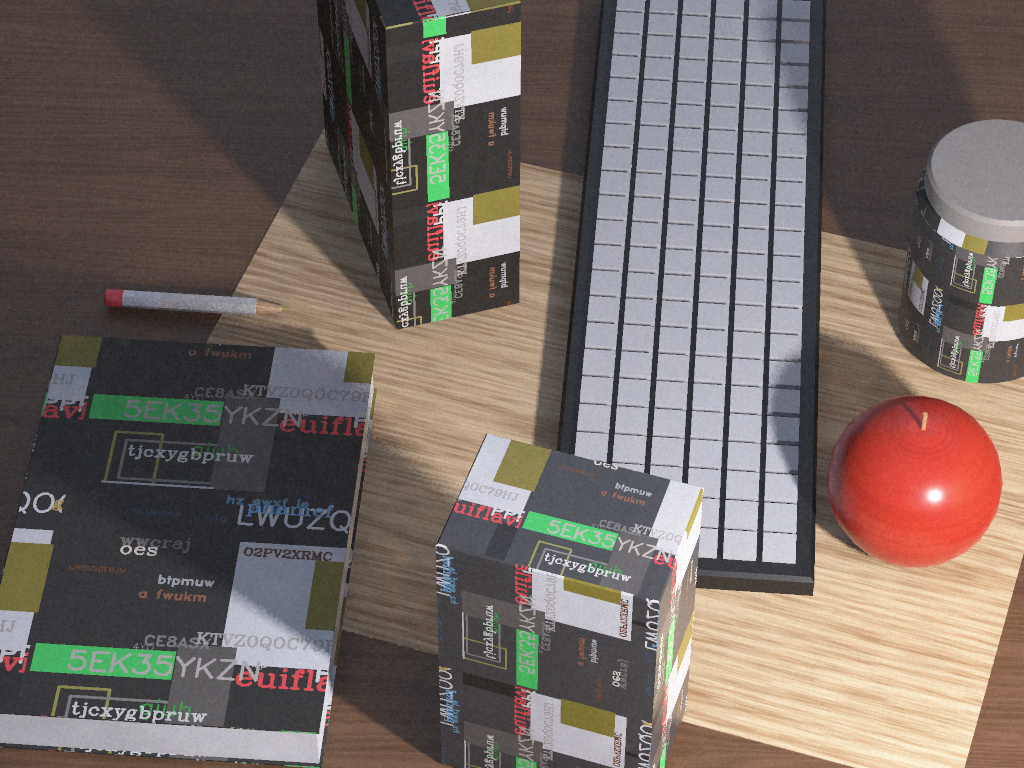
**Let me check the distance from the keyboard located at (x=706, y=272) to the pencil located at (x=189, y=302). (in cm) Reply in plain English.**
Estimated: 27 centimeters.

**How far would I have to move to get from the surface at (x=659, y=228) to the box located at (x=564, y=612) in a straight line? (in cm) Reply in plain English.**
It's about 38 centimeters.

**Depth check: which is nearer the camera, the surface at (x=659, y=228) or the box located at (x=564, y=612)? Reply in plain English.**
The box located at (x=564, y=612) sits closer.

**Which has the lower depth value, the keyboard located at (x=706, y=272) or the surface at (x=535, y=482)? Reply in plain English.**
Looks like the surface at (x=535, y=482).

**Give me the range from the camera to the surface at (x=263, y=541). (in cm) Reply in plain English.**
Its depth is about 141 centimeters.

**Estimate the camera's range to the surface at (x=94, y=660). (in cm) Reply in plain English.**
Close to 136 centimeters.

**Ranking the surface at (x=454, y=574) and the surface at (x=365, y=194) by distance from the camera, which comes out farther? Reply in plain English.**
Farther: the surface at (x=365, y=194)

**Camera distance of the pencil located at (x=189, y=302)? (in cm) Reply in plain English.**
Looks like 155 centimeters.

